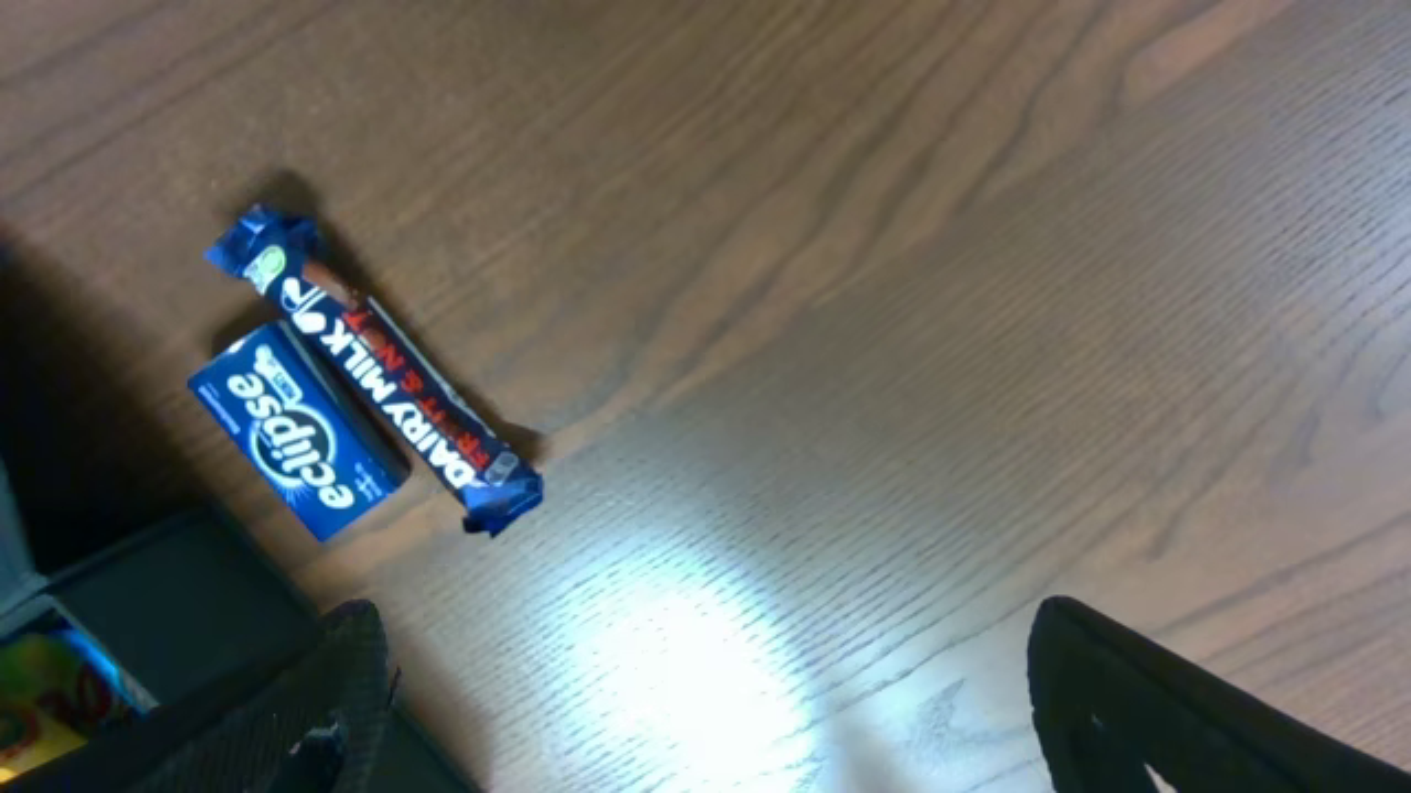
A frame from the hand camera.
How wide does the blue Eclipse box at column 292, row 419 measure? I'd say 4.1 cm.
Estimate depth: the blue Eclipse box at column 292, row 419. Roughly 26.2 cm.
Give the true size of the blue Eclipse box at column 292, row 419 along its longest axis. around 7.7 cm
